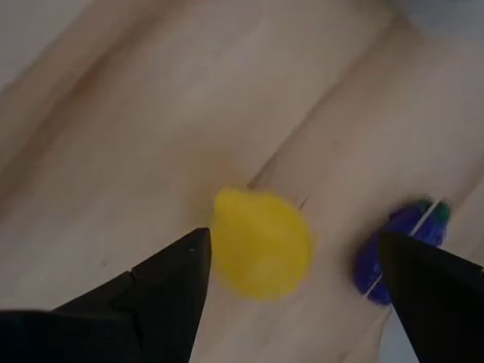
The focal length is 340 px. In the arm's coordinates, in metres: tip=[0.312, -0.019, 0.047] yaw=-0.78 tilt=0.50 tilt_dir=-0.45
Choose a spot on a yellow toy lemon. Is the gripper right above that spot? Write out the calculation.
Yellow toy lemon: at (259, 228)
Going straight down, the gripper lands at: (243, 215)
Error right in the image: about 0.006 m
Error up in the image: about -0.006 m
Image right, in the arm's axes = (cos(yaw), sin(yaw)) = (cos(-0.78), sin(-0.78)) = (0.711, -0.703)
Image up, in the arm's axes = (-sin(yaw), cos(yaw)) = (0.703, 0.711)
Move = error right * image right + error up * image up = 0.006 * (0.711, -0.703) + (-0.006) * (0.703, 0.711) = (0.000, -0.008) m
New position = tip + move = (0.312, -0.019) + (0.000, -0.008) = (0.312, -0.027) m
Distance to move = sqrt(0.000^2 + (-0.008)^2) = 0.008 m
Lined up (within 0.02 m)? 0.008 < 0.02, so yes
